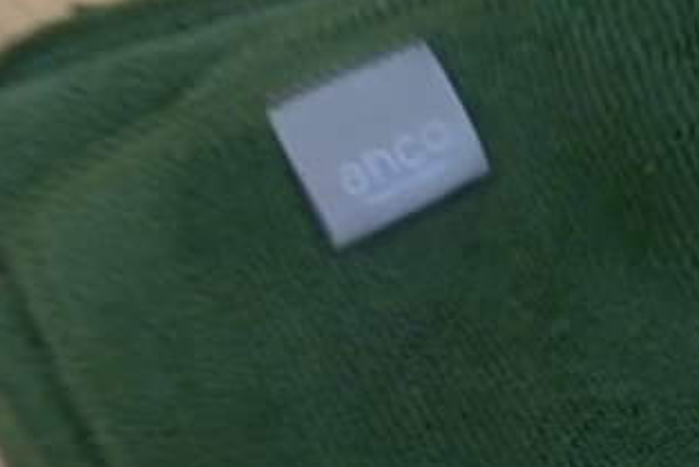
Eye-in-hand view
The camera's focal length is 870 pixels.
Tell me how wide the grey label is. (in m) Return JSON.
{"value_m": 0.032}
depth of the fuzzy green looped-cloth towel
(in m) Return JSON.
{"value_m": 0.158}
